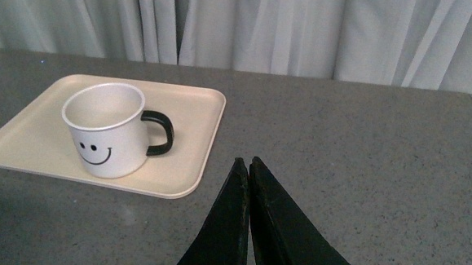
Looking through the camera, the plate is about 46 cm away.
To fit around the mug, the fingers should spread 9 cm.
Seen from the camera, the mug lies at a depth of 34 cm.
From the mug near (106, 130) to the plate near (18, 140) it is 21 cm.
